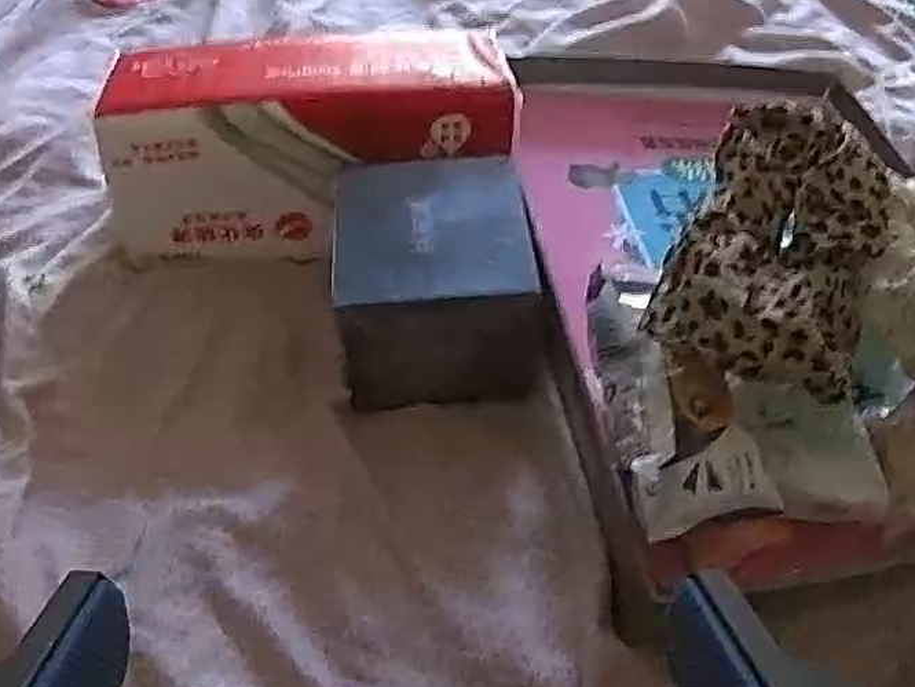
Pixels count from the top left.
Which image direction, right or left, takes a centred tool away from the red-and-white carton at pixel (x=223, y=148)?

Right

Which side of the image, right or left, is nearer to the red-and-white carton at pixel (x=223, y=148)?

Left

